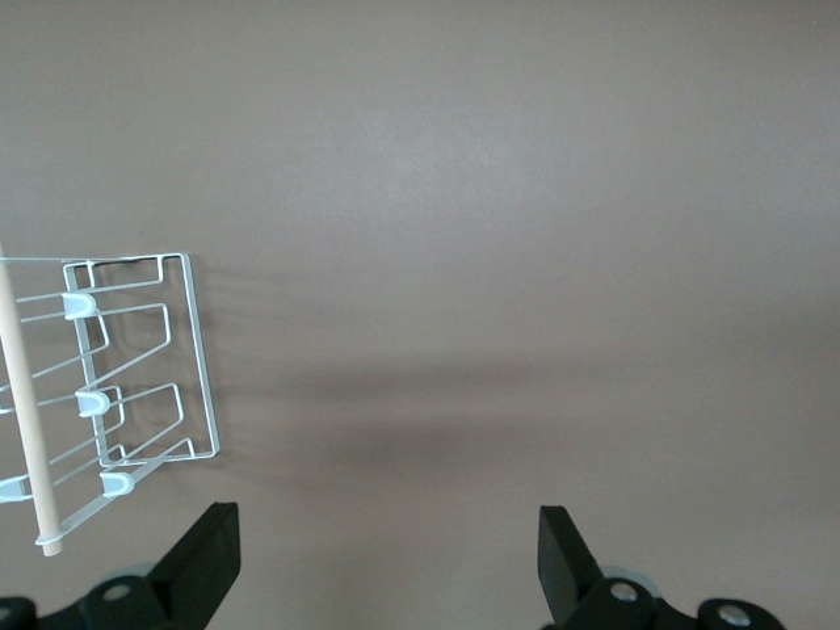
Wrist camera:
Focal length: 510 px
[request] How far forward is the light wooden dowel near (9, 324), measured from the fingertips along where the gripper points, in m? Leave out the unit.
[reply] 0.222
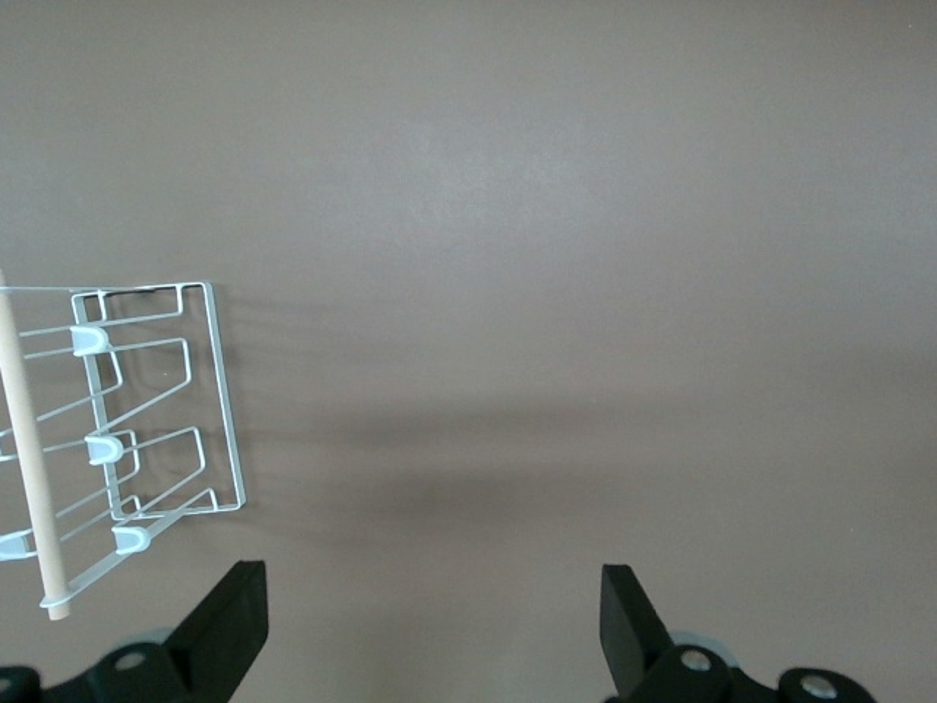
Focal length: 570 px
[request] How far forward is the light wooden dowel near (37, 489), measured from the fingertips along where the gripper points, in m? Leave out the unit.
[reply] 0.222
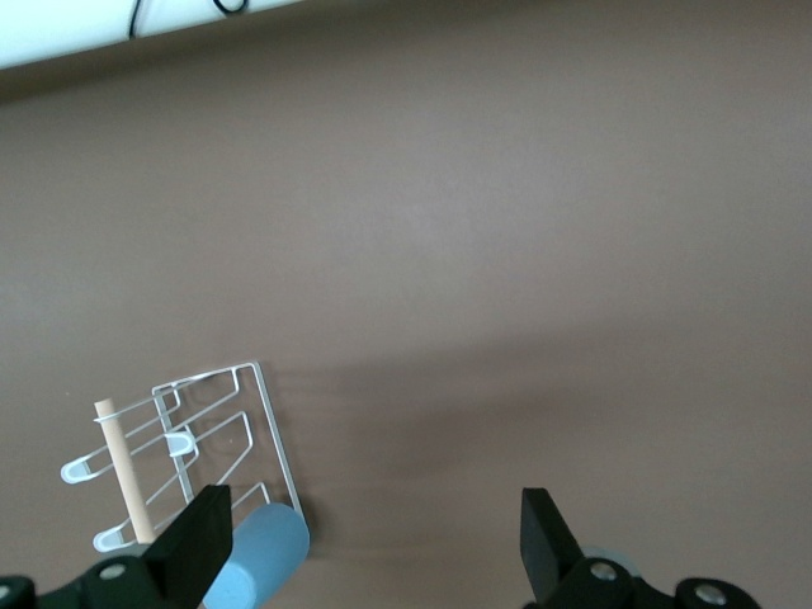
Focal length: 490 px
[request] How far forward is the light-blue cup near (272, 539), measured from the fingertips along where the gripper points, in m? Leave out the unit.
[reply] 0.307
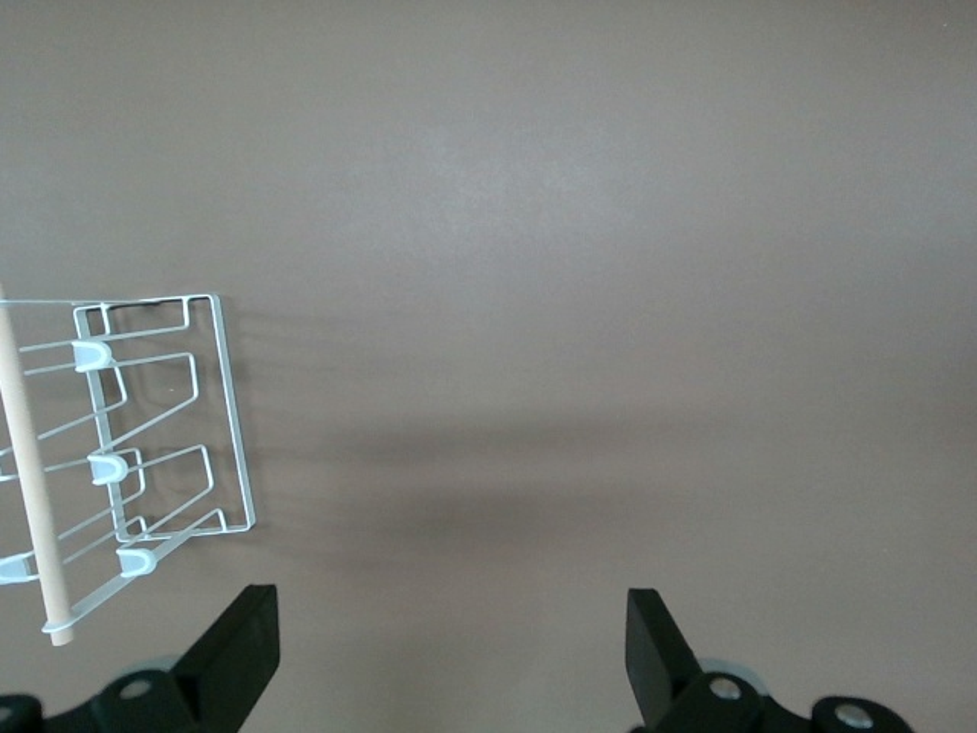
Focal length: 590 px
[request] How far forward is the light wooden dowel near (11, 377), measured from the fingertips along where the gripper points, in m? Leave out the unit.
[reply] 0.223
